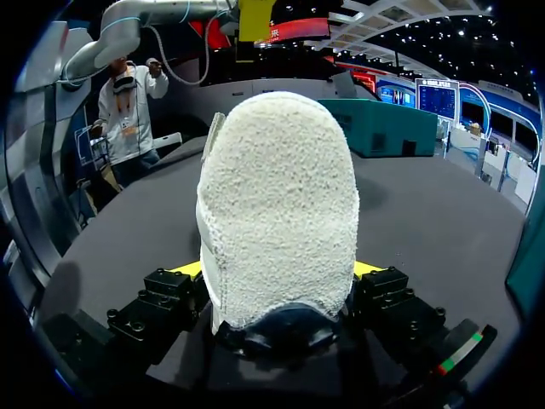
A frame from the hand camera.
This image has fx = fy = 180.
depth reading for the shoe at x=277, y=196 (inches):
2.4
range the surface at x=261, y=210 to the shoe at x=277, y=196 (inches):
0.3
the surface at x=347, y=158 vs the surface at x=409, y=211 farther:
surface at x=409, y=211
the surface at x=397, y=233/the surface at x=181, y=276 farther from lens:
surface at x=397, y=233
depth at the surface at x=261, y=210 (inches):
2.4
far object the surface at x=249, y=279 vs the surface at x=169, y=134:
surface at x=169, y=134
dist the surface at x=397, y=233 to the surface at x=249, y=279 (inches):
7.0
